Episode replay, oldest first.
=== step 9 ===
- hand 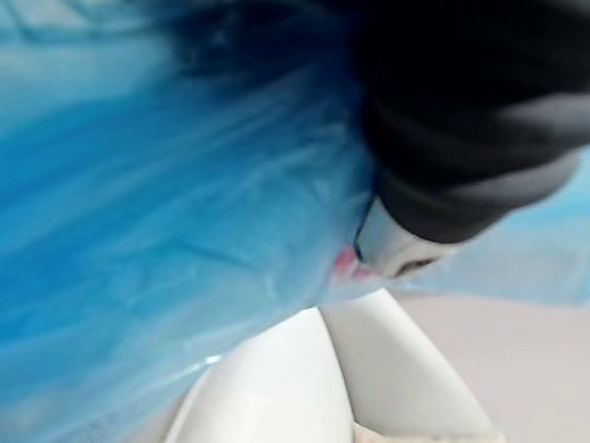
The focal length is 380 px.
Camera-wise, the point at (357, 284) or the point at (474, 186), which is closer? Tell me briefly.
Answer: The point at (474, 186) sits closer.
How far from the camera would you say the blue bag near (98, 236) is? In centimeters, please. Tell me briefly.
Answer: I'd say 8.5 centimeters.
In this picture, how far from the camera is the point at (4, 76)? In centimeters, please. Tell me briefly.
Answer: 7.7 centimeters.
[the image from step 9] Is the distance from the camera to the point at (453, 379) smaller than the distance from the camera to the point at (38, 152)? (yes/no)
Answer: no
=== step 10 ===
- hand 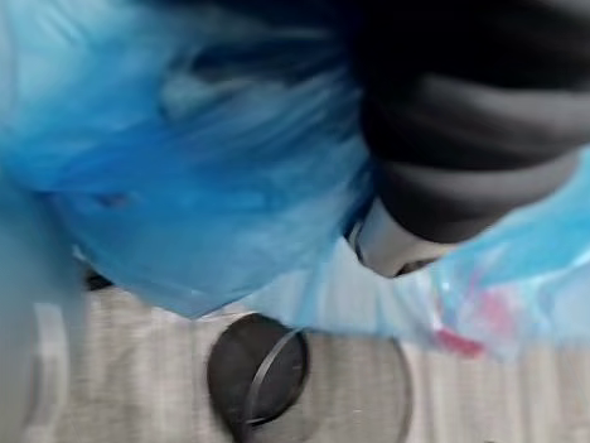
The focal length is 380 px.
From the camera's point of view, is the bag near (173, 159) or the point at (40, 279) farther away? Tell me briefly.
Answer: The point at (40, 279) is the farther one.
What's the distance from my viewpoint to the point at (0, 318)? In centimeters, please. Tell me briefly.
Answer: I'd estimate 14.8 centimeters.
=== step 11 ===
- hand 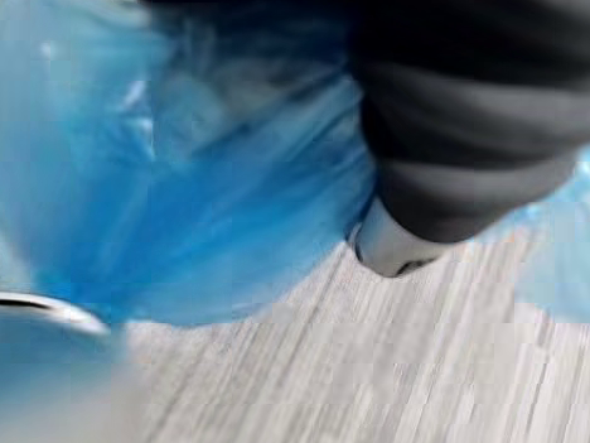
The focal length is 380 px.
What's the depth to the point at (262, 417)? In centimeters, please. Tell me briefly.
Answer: That's 59.4 centimeters.
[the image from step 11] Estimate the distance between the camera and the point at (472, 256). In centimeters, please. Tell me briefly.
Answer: It's about 82.3 centimeters away.
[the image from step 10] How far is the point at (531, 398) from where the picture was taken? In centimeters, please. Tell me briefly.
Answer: The point at (531, 398) sits about 91.8 centimeters away.
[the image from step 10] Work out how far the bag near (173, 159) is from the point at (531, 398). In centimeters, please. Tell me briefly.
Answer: About 113.7 centimeters apart.
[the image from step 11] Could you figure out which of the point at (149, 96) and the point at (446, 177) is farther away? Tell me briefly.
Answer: My answer is the point at (149, 96).
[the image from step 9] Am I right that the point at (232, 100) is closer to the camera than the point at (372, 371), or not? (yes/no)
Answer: yes
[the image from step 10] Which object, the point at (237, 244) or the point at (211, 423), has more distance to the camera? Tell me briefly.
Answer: The point at (211, 423) is the farther one.
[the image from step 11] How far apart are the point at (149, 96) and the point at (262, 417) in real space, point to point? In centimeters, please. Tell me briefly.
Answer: Approximately 60.1 centimeters.
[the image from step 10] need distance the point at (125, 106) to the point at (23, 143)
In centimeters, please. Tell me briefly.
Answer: Around 3.2 centimeters, point to point.
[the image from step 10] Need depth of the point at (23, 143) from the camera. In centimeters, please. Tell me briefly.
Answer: It's 10.4 centimeters away.
